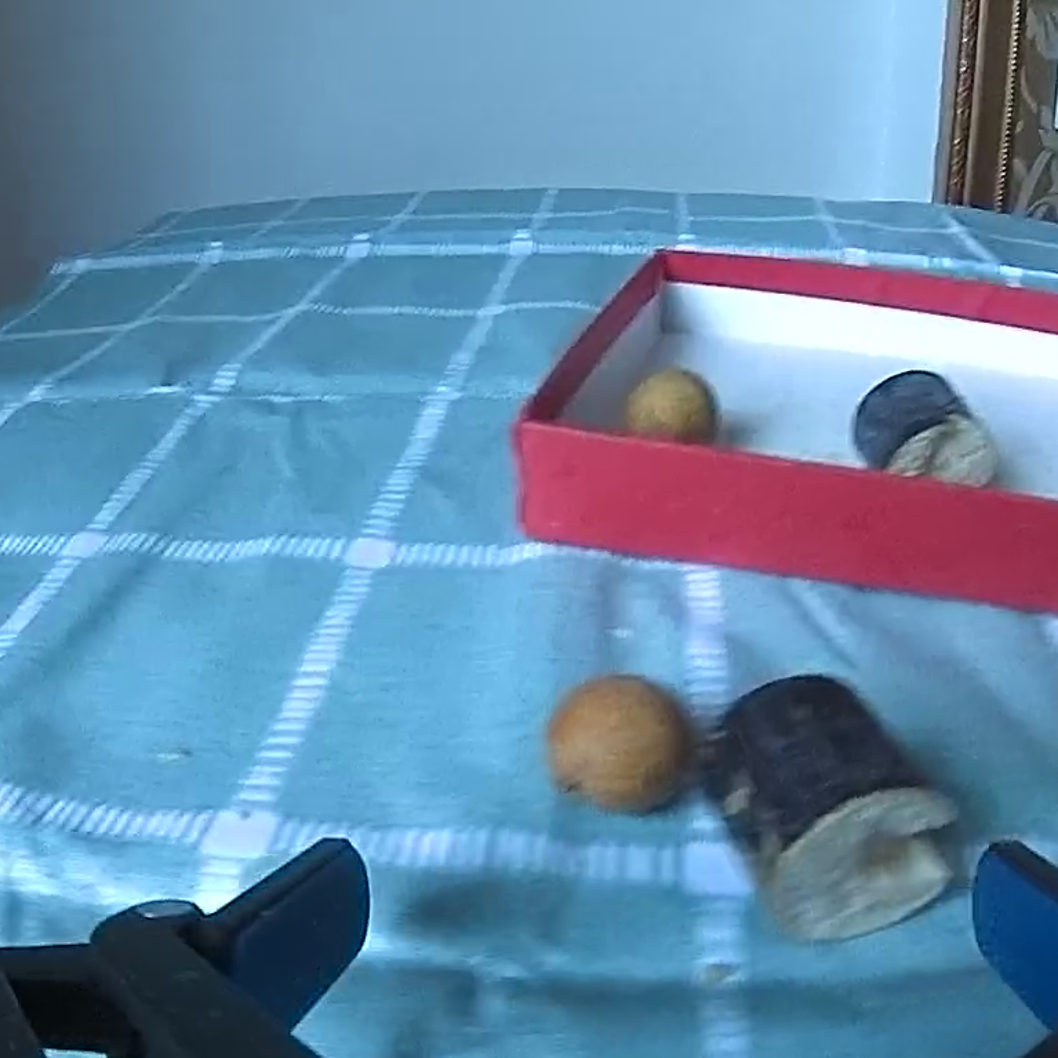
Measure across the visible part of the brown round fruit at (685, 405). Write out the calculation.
Actual span ≈ 2.6 cm
Edges: (627, 398), (717, 409)
Span in pixels = √((717 - 627)² + (409 - 398)²) = 91 px
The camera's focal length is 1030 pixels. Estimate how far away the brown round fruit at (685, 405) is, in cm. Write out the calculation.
Distance = focal length × actual span / span in pixels = 1030 × 2.6 / 91 = 29.4 cm
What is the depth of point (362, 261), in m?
0.519
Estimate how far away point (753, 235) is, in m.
0.582
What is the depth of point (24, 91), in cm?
67.6
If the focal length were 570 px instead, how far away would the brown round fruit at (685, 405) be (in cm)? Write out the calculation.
Distance = focal length × actual span / span in pixels = 570 × 2.6 / 91 = 16.3 cm
